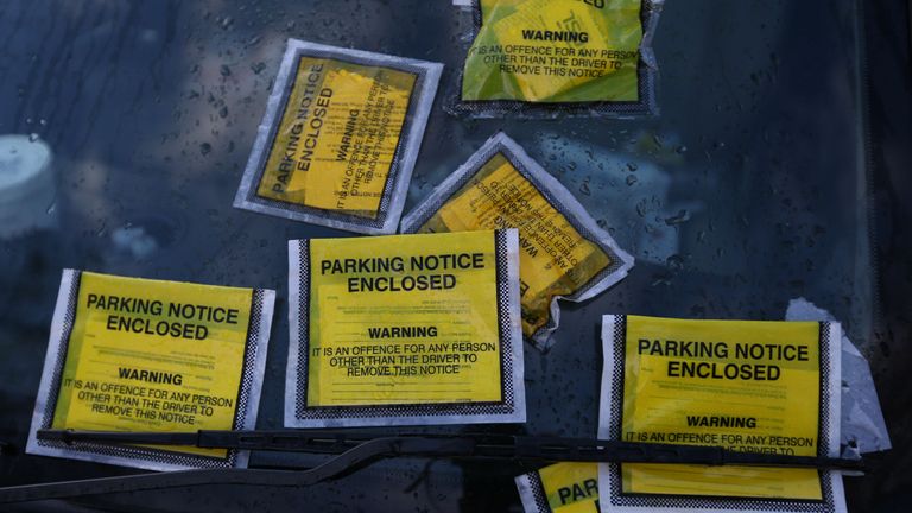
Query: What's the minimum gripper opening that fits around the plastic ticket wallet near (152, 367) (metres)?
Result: The plastic ticket wallet near (152, 367): about 0.155 metres.
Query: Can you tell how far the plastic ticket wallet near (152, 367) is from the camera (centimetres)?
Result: Around 87.7 centimetres.
